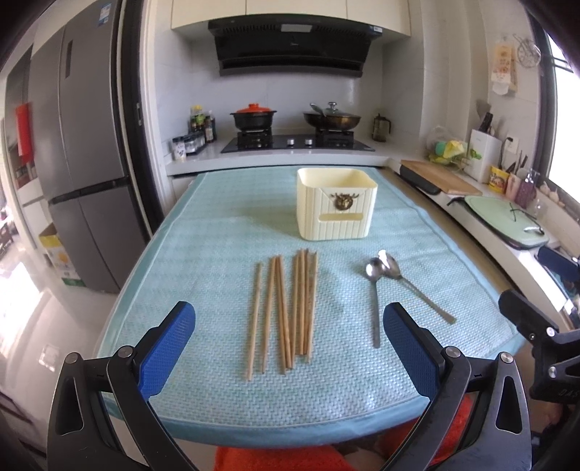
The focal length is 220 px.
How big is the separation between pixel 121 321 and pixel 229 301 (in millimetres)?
205

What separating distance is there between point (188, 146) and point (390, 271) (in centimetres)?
100.3

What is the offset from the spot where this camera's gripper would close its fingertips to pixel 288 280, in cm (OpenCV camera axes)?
(0.0, 3.6, 26.0)

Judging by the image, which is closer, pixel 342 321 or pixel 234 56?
pixel 342 321

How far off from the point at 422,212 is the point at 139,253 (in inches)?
51.28

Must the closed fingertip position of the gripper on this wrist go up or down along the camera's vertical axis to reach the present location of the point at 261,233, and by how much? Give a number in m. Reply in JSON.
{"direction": "up", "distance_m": 0.050}

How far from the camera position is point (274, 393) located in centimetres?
22.3

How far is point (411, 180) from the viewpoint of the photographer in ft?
2.464

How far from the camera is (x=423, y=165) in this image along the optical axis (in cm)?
77.8

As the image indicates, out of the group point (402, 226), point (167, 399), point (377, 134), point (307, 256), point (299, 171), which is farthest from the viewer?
point (377, 134)

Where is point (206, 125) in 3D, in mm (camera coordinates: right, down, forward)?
(-493, -694, 1167)

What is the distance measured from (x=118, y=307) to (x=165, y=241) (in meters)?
0.211

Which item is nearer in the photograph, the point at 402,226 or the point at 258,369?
the point at 258,369

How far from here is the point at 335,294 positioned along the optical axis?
0.354 metres

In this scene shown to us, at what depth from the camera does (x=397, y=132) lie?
3.724 ft

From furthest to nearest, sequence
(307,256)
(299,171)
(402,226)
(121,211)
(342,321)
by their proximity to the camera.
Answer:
(121,211), (402,226), (299,171), (307,256), (342,321)

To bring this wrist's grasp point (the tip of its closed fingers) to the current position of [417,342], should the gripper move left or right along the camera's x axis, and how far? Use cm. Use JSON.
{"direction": "right", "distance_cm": 5.2}

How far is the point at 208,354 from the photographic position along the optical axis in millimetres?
265

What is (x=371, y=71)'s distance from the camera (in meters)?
1.115

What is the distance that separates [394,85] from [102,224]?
6.168 ft

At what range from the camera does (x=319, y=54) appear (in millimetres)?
957

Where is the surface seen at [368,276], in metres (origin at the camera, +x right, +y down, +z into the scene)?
(0.147, 0.067, 0.388)

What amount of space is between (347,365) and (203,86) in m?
1.547

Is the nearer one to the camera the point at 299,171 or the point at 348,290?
the point at 348,290

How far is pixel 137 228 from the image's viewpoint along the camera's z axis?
0.940 m

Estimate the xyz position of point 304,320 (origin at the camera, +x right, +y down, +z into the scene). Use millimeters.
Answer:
(24, 118, 312)

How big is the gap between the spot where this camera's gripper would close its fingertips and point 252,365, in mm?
181
